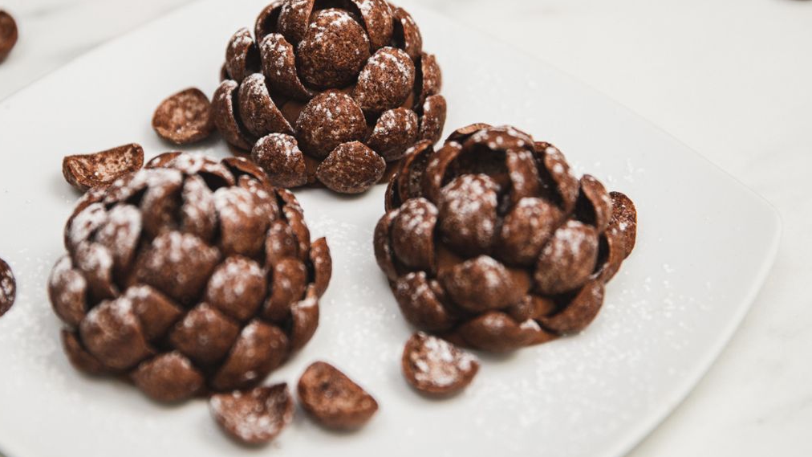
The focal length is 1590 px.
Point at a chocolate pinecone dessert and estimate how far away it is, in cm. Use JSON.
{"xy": [188, 278], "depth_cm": 35.4}
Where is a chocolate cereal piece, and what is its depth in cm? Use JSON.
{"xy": [334, 397], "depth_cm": 35.9}
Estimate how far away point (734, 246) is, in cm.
39.6
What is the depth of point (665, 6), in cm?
50.7
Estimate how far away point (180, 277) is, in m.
0.354
